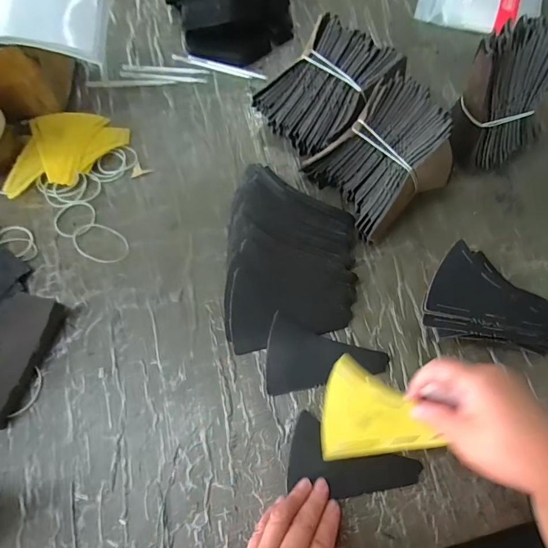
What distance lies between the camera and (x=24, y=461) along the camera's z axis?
1.228ft

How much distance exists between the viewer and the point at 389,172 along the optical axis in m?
0.426

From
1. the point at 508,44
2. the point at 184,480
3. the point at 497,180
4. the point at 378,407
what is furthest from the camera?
the point at 497,180

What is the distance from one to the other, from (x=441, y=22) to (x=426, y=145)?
0.298 m

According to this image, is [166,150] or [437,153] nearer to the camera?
[437,153]

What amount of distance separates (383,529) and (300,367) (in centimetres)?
17.0

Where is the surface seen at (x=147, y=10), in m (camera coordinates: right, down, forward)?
(-0.167, -0.358, 0.645)

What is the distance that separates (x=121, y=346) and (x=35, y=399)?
0.092 m

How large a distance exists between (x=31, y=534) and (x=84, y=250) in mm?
284

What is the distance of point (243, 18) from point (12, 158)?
1.100 feet

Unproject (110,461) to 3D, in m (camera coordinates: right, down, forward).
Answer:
(-0.150, 0.177, 0.363)

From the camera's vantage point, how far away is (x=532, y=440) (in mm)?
221

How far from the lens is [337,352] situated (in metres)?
0.389

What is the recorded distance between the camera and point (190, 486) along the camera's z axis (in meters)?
0.343

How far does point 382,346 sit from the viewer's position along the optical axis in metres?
0.386

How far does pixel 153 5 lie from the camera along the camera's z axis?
64.7 centimetres

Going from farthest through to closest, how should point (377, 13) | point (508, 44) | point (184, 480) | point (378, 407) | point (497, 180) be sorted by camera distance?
point (377, 13) → point (497, 180) → point (508, 44) → point (184, 480) → point (378, 407)

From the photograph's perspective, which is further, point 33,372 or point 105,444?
point 33,372

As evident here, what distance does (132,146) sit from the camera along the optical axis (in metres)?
0.540

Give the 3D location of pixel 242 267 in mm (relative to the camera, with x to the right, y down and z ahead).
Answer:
(-28, -3, 408)

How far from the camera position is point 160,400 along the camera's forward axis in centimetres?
38.7

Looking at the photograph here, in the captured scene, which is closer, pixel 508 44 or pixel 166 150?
pixel 508 44

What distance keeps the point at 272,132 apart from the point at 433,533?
48.4cm
